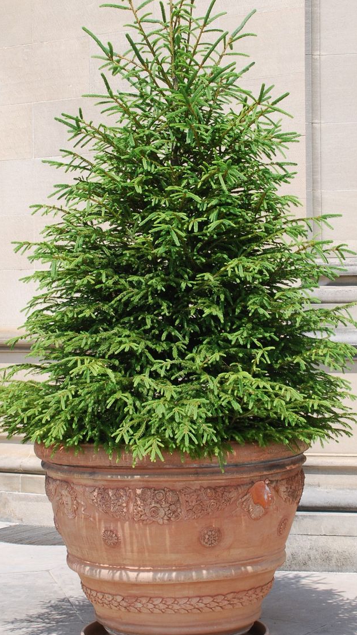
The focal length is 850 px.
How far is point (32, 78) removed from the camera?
7407mm

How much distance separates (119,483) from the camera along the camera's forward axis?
11.9 feet

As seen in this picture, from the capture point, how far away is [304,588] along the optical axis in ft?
17.1

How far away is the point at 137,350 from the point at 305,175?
301 centimetres

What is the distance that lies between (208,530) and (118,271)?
1251 mm

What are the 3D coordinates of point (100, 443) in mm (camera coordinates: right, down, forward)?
(-339, 549, 3675)

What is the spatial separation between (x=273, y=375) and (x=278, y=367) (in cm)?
5

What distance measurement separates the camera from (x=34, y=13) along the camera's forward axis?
741 cm

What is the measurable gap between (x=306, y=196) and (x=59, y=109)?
7.96 ft

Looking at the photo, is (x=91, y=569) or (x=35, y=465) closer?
(x=91, y=569)

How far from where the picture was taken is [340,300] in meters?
5.96

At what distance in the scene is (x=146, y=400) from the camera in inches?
146

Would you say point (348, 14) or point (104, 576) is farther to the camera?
point (348, 14)

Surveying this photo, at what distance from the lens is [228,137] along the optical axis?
12.9 feet

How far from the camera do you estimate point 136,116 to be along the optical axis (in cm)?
392

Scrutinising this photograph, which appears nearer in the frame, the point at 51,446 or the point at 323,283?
the point at 51,446

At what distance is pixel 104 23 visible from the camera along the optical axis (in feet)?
23.4

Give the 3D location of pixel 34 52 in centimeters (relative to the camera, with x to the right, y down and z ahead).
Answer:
(-127, -234, 740)

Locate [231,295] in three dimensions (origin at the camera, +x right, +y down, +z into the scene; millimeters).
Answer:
(248, -105, 3956)

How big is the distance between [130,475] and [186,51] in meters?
1.96

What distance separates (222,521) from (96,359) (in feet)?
2.91
